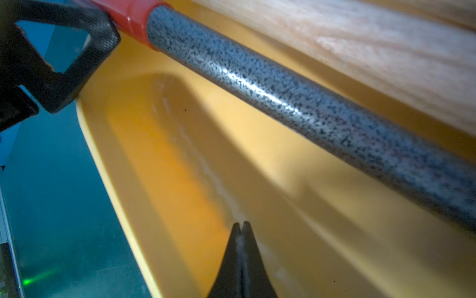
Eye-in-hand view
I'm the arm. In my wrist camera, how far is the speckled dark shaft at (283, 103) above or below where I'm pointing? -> up 7.0 centimetres
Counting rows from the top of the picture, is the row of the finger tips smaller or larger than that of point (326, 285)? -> smaller
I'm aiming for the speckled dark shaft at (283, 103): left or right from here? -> right
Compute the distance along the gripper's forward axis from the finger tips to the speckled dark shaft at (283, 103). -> 1.1 centimetres
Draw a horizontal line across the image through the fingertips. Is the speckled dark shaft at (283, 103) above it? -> yes
